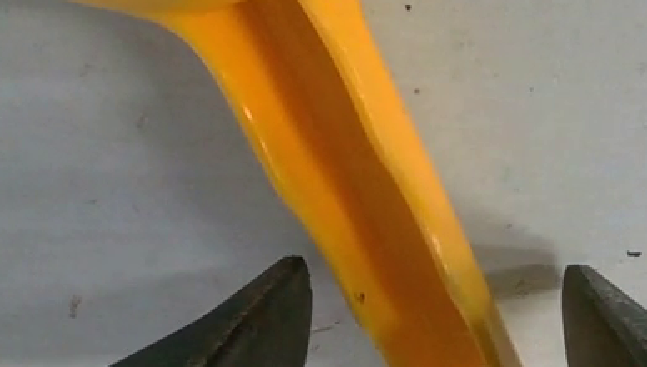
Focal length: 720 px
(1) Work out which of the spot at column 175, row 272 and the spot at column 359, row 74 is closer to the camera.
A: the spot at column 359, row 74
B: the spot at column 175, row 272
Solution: A
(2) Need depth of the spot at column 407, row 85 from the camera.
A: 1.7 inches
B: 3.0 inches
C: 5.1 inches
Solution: C
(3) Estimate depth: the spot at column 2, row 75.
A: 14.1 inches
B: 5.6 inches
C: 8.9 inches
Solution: B
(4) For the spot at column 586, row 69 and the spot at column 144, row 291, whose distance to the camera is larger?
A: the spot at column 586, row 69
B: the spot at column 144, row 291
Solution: B
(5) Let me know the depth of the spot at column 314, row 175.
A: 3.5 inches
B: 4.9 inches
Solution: B
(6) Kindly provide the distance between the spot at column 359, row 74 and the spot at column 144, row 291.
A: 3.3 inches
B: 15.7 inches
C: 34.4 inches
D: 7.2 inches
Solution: A
